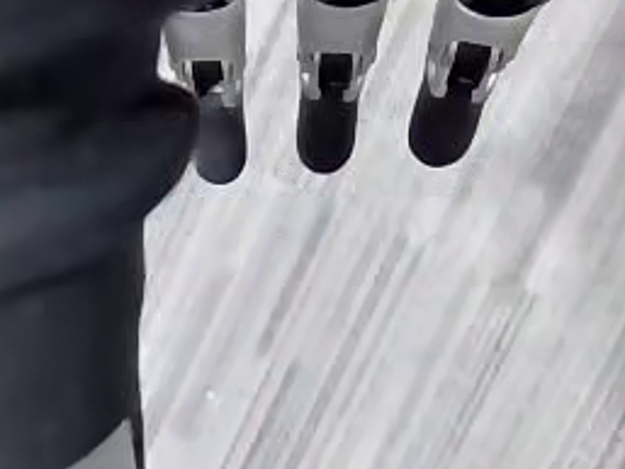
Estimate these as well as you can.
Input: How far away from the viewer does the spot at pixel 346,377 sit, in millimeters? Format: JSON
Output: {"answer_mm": 617}
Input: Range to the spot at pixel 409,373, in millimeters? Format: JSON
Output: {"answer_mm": 600}
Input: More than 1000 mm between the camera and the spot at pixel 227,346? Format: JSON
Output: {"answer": false}
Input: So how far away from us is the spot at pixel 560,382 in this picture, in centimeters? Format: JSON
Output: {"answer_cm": 56.2}
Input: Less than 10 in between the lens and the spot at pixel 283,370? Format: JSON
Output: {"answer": false}
